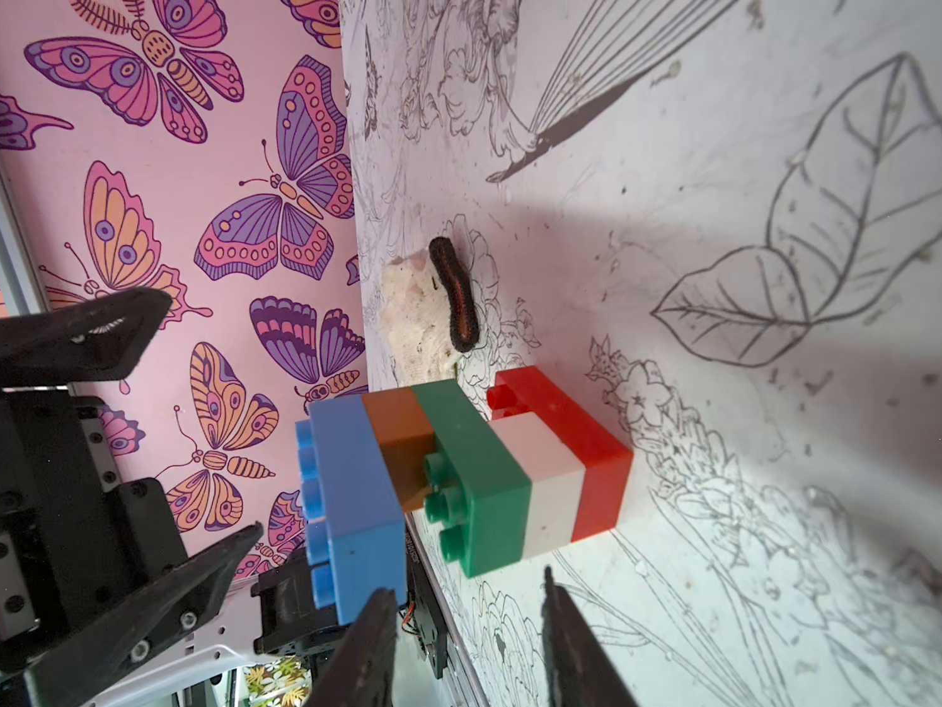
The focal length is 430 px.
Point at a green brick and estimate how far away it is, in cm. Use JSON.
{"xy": [478, 500], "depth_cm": 11.9}
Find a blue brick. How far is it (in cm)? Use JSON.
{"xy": [352, 506], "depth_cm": 11.3}
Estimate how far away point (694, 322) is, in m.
0.11
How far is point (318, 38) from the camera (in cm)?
53.6
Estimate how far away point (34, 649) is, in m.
0.15
